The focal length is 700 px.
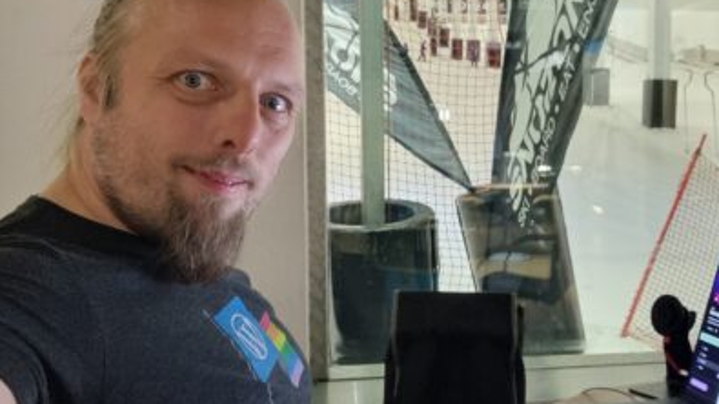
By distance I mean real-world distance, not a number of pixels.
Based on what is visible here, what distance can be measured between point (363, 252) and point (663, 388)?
1047 millimetres

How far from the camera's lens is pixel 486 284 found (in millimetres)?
2287

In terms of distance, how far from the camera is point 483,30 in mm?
2251

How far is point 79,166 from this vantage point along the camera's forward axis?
89cm

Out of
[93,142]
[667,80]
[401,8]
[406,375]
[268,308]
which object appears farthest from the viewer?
[667,80]

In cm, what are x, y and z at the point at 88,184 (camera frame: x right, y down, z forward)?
(-32, -2, 88)

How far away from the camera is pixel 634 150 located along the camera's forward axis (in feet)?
8.09

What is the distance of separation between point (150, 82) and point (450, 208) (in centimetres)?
152

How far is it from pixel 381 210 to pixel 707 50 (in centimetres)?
137

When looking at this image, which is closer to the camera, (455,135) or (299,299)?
(299,299)

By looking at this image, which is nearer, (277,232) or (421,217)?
(277,232)

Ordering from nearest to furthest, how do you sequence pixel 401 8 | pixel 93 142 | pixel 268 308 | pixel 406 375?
pixel 93 142, pixel 268 308, pixel 406 375, pixel 401 8

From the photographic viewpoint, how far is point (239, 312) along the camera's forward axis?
0.99 metres

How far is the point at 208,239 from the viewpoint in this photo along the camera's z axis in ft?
2.91

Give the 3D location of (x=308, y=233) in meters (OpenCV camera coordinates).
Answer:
(-0.13, 0.08, 1.84)

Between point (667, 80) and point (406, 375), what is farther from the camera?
point (667, 80)

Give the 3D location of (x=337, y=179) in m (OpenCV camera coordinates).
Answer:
(-0.06, -0.07, 2.06)

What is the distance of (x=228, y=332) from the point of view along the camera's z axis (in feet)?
2.99

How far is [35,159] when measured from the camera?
169cm

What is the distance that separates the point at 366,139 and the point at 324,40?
33 centimetres

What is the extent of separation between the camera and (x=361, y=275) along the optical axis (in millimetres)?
2142

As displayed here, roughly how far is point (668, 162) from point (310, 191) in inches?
56.5

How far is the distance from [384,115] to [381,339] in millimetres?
691
